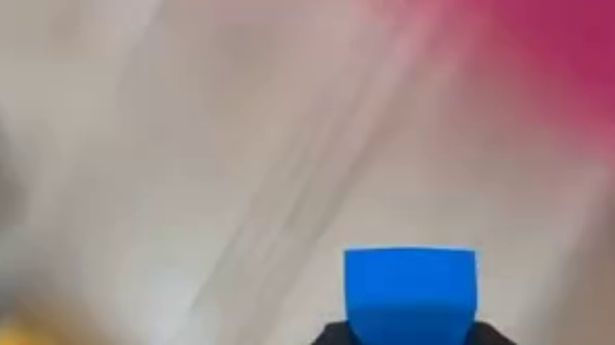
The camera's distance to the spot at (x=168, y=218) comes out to 19.0 centimetres.
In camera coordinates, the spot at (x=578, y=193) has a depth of 19.7 centimetres.
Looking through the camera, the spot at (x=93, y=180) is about 18.6 centimetres away.
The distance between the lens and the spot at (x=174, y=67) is 18.2 centimetres.
